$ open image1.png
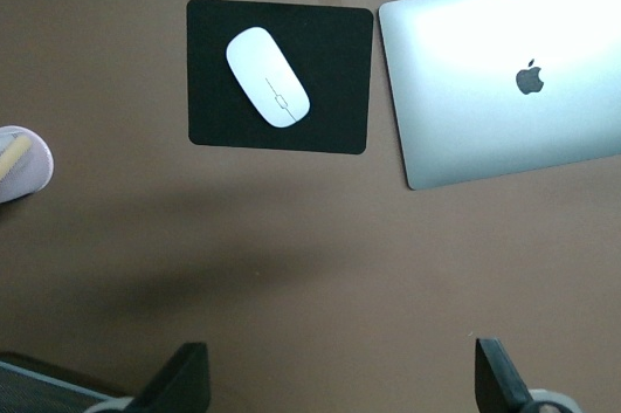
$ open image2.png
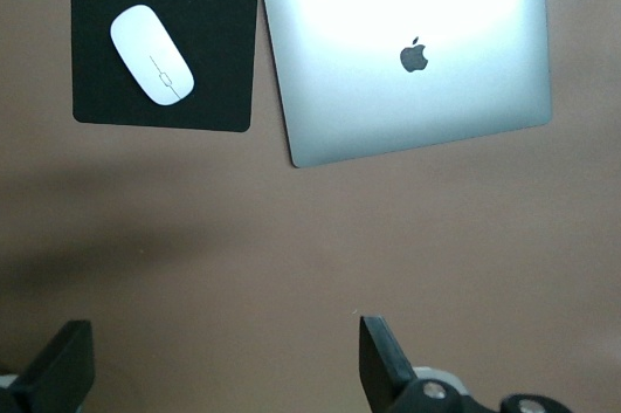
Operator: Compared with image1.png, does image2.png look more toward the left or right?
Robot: right
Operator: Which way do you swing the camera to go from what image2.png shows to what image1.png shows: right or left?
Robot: left
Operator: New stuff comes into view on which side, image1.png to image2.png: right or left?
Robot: right
